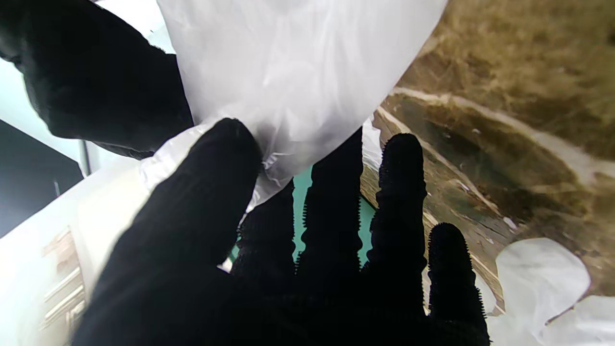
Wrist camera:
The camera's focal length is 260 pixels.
Taking depth into account, what's the distance between the point at [528, 179] and the point at [396, 105]?
=> 0.061 metres.
Find the distance between the point at [528, 179] and the camera.
=> 0.091 metres.
Camera-to-point at [38, 244] range?
=> 0.877 metres.
